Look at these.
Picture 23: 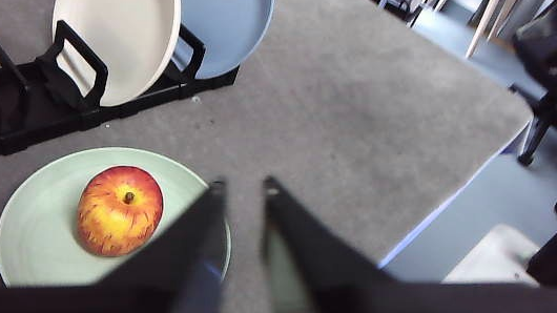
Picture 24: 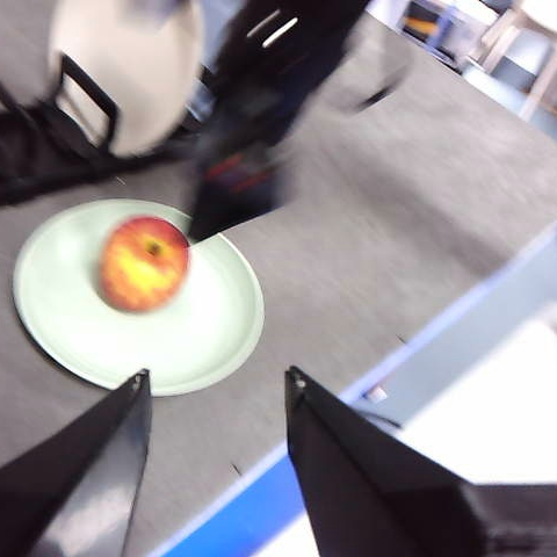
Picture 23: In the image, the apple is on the left.
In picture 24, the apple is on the left.
